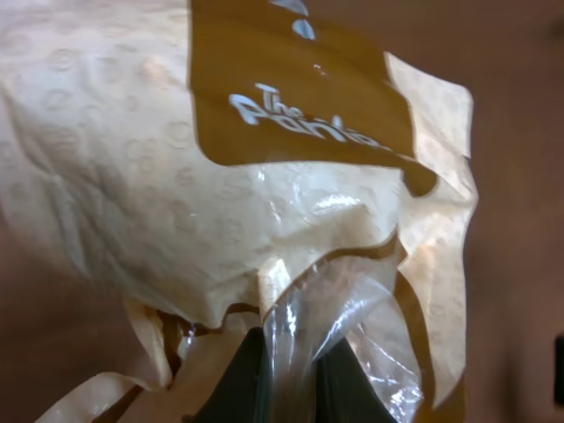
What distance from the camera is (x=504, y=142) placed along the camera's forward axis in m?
0.73

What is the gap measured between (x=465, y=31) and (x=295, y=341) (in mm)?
866

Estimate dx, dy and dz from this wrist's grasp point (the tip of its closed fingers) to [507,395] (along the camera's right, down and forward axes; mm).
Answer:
(359, 259, 502)

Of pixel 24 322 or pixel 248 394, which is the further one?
pixel 24 322

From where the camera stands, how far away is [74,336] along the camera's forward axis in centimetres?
41.1

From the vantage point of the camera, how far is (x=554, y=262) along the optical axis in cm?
70.2

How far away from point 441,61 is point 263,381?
778mm

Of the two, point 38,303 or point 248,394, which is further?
point 38,303

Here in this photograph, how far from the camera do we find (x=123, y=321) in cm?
43.2

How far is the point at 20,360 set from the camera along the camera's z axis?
391mm

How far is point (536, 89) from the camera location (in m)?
0.80

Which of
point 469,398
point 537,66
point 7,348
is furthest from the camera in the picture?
point 537,66

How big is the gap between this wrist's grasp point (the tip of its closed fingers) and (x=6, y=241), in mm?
433

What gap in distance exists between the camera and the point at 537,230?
0.71m

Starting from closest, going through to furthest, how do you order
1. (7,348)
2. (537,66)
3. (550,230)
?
1. (7,348)
2. (550,230)
3. (537,66)

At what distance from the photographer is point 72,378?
15.85 inches

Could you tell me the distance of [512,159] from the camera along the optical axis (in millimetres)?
725

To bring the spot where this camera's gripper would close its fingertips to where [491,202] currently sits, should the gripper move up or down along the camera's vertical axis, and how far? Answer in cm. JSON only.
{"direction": "up", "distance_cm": 5.0}

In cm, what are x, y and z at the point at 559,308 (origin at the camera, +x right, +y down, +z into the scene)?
(50.6, 17.6, 68.2)

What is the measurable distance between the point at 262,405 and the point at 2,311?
1.454 ft

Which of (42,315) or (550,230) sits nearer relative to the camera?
(42,315)

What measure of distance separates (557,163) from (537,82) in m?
0.18

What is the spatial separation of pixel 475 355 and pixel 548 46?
2.366 feet

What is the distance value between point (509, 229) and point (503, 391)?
0.27 meters

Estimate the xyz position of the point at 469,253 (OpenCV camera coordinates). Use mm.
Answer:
(314, 70, 634)

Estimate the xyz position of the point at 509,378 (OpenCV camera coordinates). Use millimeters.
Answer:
(367, 270, 606)

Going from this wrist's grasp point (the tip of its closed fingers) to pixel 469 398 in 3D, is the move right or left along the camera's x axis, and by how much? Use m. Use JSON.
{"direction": "right", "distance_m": 0.284}
